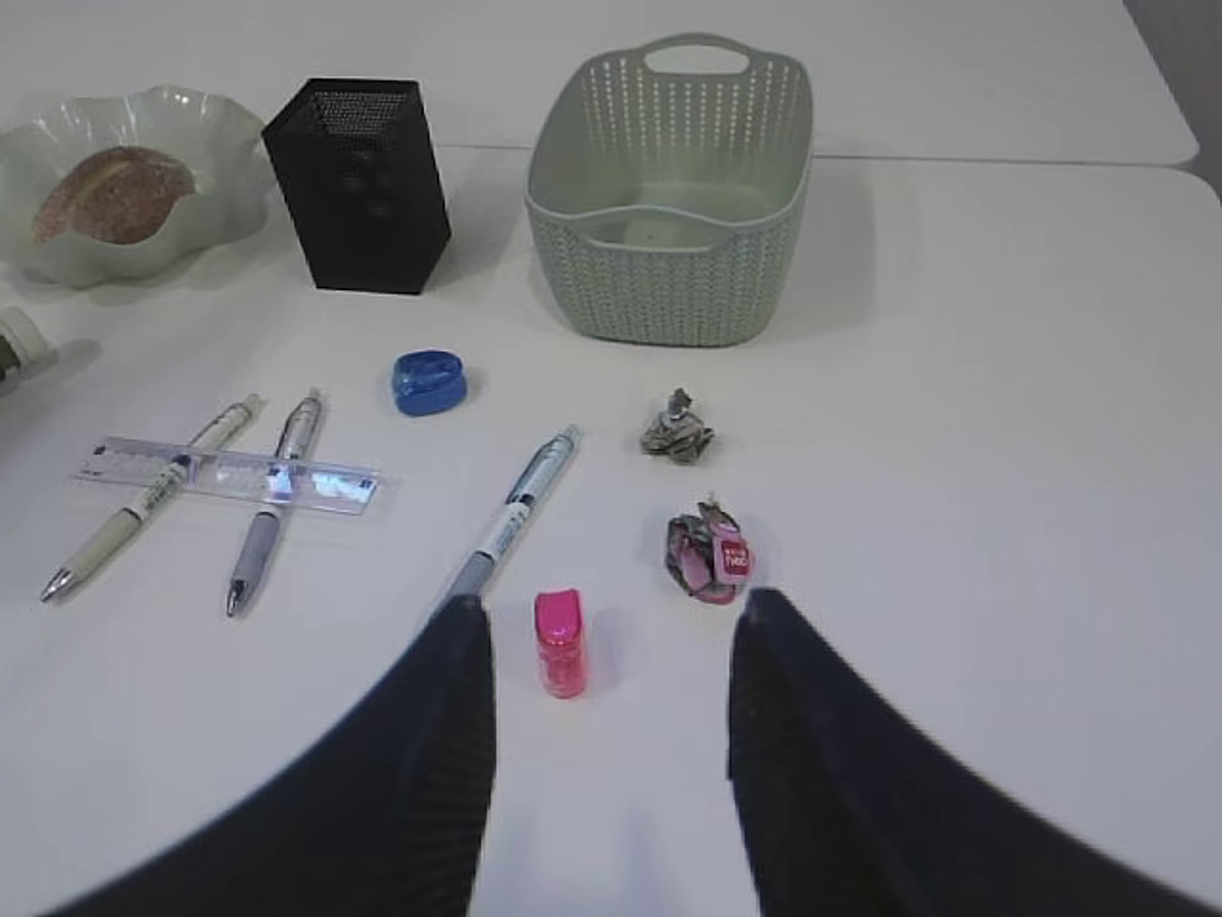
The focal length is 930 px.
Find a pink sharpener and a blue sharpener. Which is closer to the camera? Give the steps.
Pink sharpener: at (562, 639), depth ≈ 36.9 cm
Blue sharpener: at (432, 379), depth ≈ 51.0 cm
Comparison: 36.9 < 51.0
Closer to the camera: pink sharpener
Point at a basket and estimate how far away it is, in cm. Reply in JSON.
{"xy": [667, 270], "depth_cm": 49.6}
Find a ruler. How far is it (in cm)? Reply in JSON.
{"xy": [230, 472], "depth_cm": 48.5}
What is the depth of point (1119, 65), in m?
0.76
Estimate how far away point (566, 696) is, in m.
0.39
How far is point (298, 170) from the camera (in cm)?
55.1
